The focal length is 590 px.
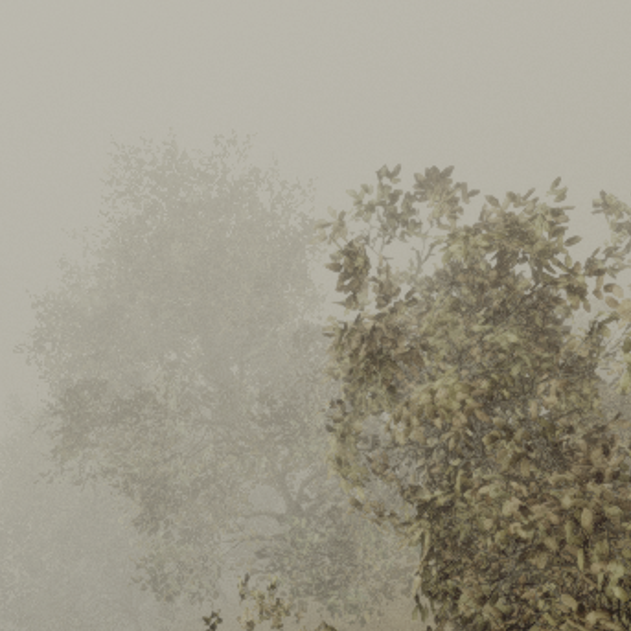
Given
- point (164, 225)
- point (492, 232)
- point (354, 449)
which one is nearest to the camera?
point (492, 232)

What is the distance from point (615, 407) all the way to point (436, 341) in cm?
800

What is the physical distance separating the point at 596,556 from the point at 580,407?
2160 mm

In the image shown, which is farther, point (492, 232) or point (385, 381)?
point (385, 381)

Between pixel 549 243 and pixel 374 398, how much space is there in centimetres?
327

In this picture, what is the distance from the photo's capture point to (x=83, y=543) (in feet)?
106

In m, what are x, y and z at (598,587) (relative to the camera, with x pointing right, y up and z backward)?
(2.46, -2.43, -5.57)

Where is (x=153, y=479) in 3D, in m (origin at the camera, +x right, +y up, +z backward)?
(-5.07, -5.09, -17.61)

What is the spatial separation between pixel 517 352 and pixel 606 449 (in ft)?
3.83

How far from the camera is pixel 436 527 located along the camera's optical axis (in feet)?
23.2

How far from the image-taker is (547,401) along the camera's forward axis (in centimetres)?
552

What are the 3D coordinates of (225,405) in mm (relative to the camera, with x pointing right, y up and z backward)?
(-3119, -3059, -19416)

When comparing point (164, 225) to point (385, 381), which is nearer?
point (385, 381)

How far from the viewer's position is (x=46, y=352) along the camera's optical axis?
21.4 meters

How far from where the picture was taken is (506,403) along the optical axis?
24.3ft

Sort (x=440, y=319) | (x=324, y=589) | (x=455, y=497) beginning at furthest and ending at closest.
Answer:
(x=324, y=589) > (x=455, y=497) > (x=440, y=319)

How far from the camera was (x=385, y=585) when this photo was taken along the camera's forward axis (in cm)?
1595

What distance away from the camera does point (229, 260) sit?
60.8ft

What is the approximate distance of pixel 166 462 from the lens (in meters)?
17.2

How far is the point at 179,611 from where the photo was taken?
3107cm

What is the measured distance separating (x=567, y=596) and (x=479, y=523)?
1295mm

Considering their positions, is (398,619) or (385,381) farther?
(398,619)

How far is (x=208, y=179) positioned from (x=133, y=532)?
23187 millimetres
